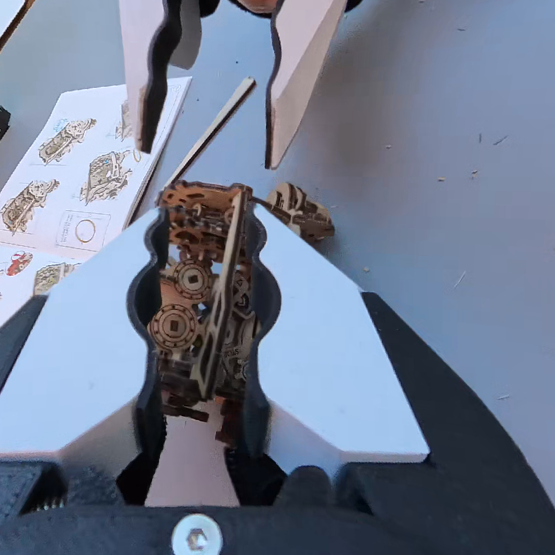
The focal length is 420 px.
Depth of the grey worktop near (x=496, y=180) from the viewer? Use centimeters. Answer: Close to 20.3 centimeters.
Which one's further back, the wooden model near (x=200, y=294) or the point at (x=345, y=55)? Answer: The point at (x=345, y=55).
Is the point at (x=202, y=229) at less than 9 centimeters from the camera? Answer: No
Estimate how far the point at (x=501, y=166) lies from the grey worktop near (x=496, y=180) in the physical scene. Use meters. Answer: Close to 0.008 meters.
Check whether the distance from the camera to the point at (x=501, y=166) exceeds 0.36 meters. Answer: No
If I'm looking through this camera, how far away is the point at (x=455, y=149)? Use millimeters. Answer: The camera is 214 millimeters from the point at (x=455, y=149).
